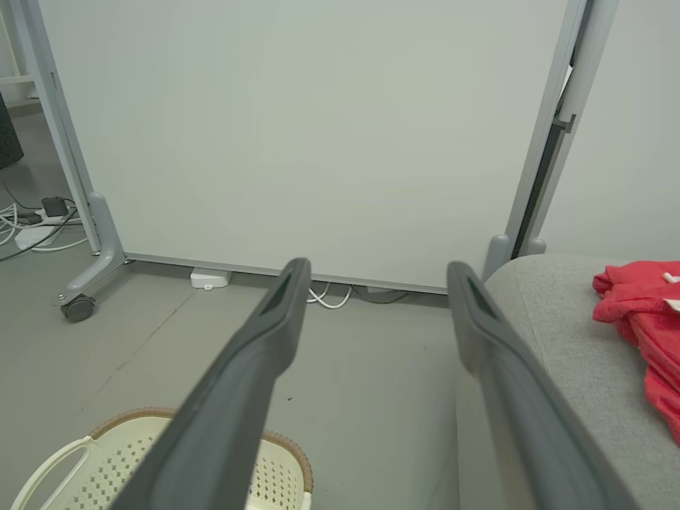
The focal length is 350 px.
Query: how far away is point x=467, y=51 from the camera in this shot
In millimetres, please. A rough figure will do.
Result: The depth at point x=467, y=51 is 553 millimeters.
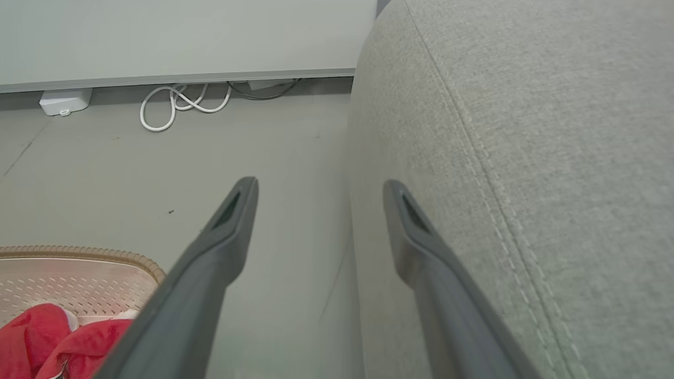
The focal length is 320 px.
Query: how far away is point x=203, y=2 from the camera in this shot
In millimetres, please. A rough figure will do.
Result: The depth at point x=203, y=2 is 524 millimeters.
